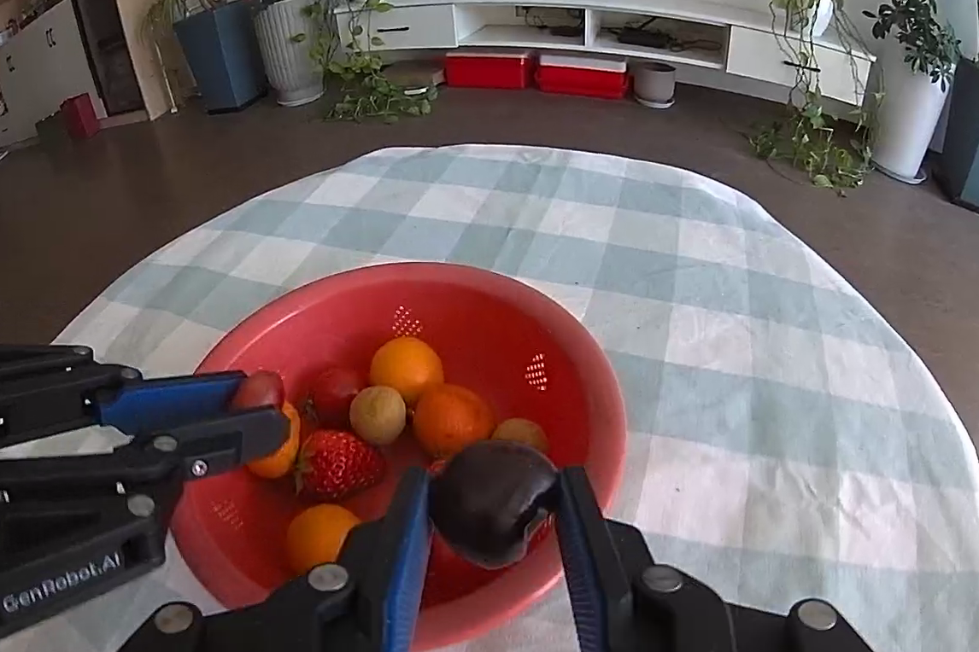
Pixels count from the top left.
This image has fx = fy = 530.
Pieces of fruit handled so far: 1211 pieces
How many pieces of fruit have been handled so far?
1211 pieces
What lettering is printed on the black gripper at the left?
GenRobot.AI
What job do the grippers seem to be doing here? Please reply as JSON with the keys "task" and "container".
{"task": "moving pieces of fruit into or out of a bowl", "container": "red colander bowl"}
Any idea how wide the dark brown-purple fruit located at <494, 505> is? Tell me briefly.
Maybe 1.0 inches.
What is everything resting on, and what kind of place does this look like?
The bowl sits on a round table with a checked cloth, in what looks like a living room with potted plants.
